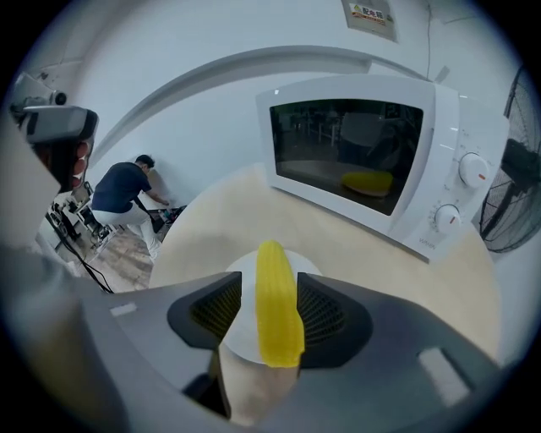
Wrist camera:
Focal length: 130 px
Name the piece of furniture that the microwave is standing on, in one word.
Table
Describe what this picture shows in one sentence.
A gripper with dark fingers is at a yellow, elongated object over a white plate on a light round table, with a white microwave behind it and a person bending over in the background.
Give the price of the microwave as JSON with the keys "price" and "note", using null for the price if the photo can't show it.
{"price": null, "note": "The microwave's price can't be told from the photo."}
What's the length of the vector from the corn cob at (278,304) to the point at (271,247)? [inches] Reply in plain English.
The segment joining the corn cob at (278,304) and the point at (271,247) has a length of 3.2 inches.
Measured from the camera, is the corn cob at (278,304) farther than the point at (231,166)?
No
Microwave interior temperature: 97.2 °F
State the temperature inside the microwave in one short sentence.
The temperature inside the microwave is 97.2 °F.
